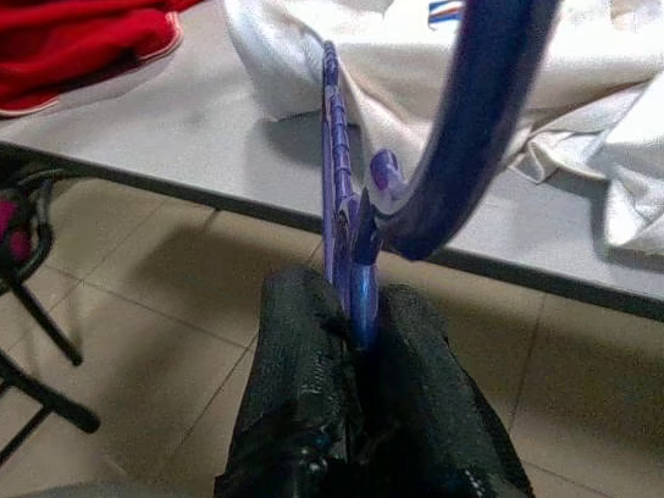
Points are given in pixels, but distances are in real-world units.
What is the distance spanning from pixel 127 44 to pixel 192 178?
24.7 cm

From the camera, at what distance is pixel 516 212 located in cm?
26.8

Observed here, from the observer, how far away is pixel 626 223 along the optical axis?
0.765ft

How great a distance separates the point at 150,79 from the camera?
47.2cm

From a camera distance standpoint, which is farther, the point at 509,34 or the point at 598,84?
the point at 598,84

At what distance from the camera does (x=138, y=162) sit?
1.178ft

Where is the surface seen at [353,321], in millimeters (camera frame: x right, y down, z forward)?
(3, 12, 80)

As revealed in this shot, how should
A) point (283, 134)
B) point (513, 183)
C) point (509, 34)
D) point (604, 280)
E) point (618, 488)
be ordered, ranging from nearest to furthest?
point (509, 34) < point (604, 280) < point (513, 183) < point (283, 134) < point (618, 488)

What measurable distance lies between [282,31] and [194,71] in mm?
218

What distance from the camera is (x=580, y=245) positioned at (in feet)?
0.809

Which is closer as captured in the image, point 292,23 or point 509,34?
point 509,34

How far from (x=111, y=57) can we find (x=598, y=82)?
43.4 cm

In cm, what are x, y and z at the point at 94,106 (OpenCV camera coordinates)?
(-21.7, -13.0, 44.5)

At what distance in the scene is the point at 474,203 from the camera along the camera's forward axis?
0.061 metres

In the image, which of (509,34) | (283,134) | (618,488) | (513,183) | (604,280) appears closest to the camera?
(509,34)

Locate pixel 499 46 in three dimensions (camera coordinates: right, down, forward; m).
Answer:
(0.017, -0.020, 0.051)

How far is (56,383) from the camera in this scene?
3.395 ft

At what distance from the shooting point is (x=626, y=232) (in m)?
0.231

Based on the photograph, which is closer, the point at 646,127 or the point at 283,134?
the point at 646,127

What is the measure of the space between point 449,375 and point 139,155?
1.152 feet

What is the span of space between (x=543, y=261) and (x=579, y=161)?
0.055m

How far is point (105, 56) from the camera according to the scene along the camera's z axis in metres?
0.478

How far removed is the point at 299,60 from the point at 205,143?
11.2 centimetres
